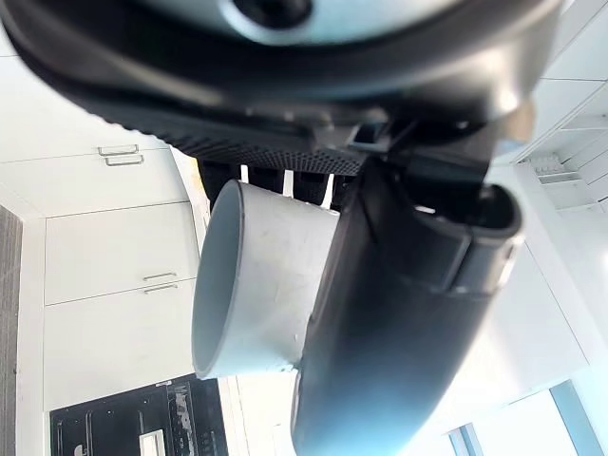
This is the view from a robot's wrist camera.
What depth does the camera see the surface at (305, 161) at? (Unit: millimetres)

99

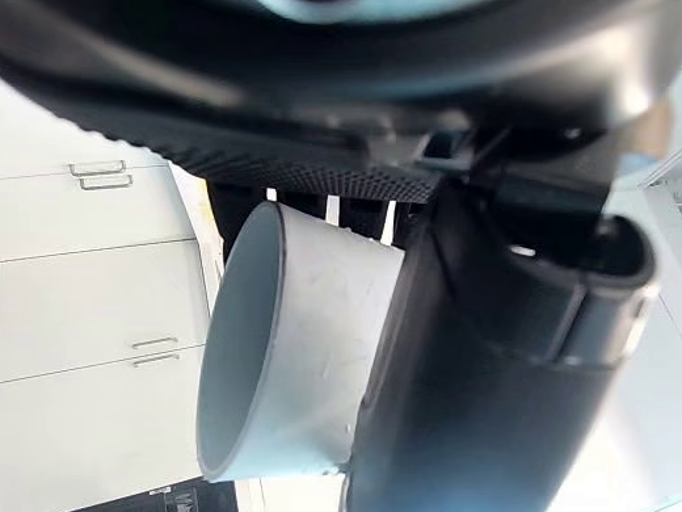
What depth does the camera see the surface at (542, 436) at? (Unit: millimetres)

67

